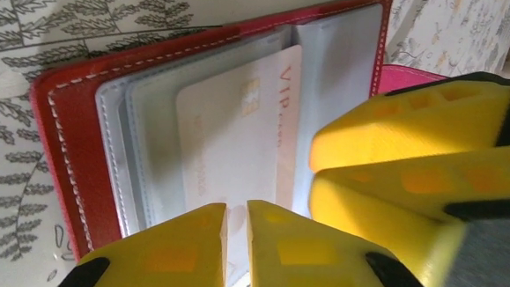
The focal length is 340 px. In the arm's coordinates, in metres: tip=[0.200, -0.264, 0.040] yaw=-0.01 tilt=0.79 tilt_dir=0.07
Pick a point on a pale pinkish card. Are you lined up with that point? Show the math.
Pale pinkish card: pixel (232, 127)
Where the gripper would land if lowered straight down: (197, 190)
Error right in the image: about 0.015 m
Error up in the image: about 0.016 m
Image right, in the arm's axes = (cos(yaw), sin(yaw)) = (cos(-0.01), sin(-0.01)) = (1.000, -0.010)
Image up, in the arm's axes = (-sin(yaw), cos(yaw)) = (0.010, 1.000)
Move = error right * image right + error up * image up = 0.015 * (1.000, -0.010) + 0.016 * (0.010, 1.000) = (0.015, 0.016) m
New position = tip + move = (0.200, -0.264) + (0.015, 0.016) = (0.215, -0.248) m
Distance to move = sqrt(0.015^2 + 0.016^2) = 0.022 m
Lined up (within 0.02 m)? 0.022 >= 0.02, so no
